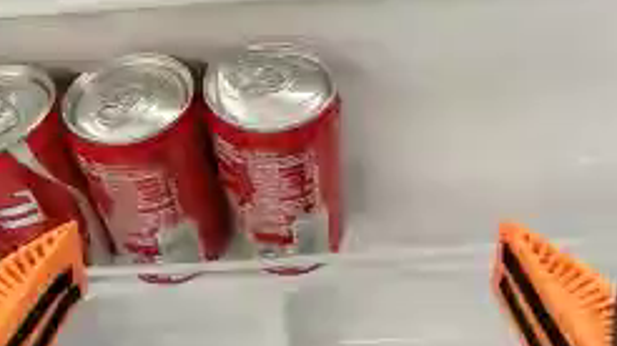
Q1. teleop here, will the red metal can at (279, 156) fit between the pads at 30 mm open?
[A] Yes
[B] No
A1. B

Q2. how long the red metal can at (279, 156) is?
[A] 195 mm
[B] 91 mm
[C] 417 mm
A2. B

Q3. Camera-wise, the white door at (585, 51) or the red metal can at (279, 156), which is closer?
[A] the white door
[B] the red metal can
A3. B

